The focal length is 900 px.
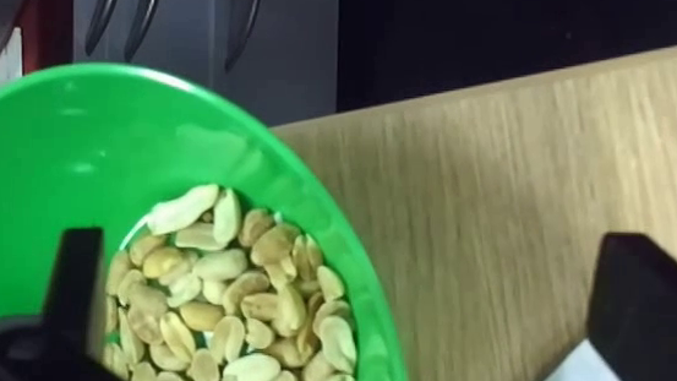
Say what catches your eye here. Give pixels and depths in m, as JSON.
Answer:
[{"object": "green bowl", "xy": [6, 197], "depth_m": 0.265}]

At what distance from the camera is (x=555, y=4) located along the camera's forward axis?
100.8cm

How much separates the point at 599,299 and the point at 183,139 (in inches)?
5.20

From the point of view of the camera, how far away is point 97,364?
4.37 inches

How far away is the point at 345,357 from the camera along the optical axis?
0.848 ft

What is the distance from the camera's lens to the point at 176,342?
28.4cm

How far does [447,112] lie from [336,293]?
5.9 cm

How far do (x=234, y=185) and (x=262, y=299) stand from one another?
0.117 ft

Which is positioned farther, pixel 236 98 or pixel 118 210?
pixel 236 98

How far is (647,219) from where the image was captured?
0.762 ft

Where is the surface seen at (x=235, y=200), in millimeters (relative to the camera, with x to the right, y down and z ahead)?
(-32, 3, 274)

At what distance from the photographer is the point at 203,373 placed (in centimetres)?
28.3

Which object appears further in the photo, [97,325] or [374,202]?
[374,202]

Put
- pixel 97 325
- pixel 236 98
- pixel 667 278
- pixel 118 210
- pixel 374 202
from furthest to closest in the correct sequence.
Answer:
pixel 236 98, pixel 118 210, pixel 374 202, pixel 667 278, pixel 97 325

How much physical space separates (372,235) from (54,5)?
1.364ft

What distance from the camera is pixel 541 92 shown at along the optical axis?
0.780 feet

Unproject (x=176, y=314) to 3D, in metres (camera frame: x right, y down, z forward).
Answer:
(-0.052, 0.040, 0.285)

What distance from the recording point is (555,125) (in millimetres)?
237
